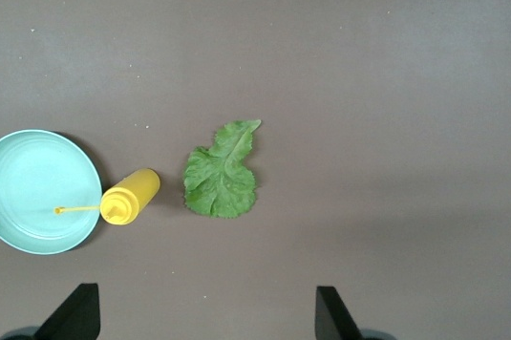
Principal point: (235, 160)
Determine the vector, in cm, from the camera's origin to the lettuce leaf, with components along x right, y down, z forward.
-1.7, 2.0, 57.2
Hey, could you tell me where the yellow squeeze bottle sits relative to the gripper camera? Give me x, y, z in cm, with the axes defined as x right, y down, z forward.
-12.8, 4.6, 44.4
